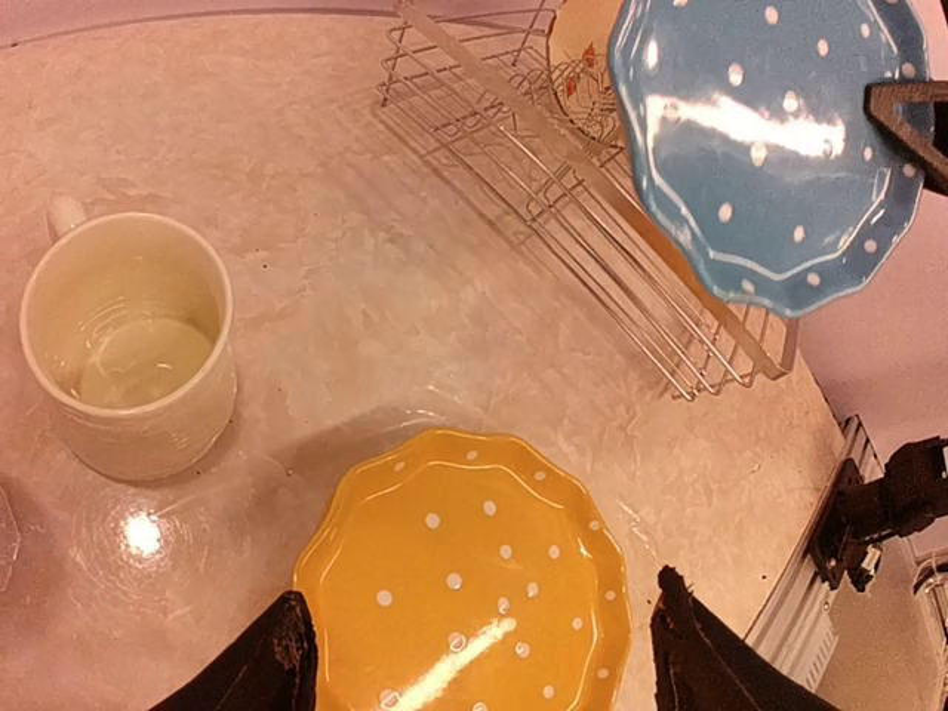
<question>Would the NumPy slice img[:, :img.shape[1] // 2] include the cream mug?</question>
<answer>Yes.</answer>
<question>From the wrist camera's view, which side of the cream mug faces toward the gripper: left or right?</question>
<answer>Right.</answer>
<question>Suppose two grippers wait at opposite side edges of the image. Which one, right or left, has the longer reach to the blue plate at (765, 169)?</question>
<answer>Left.</answer>
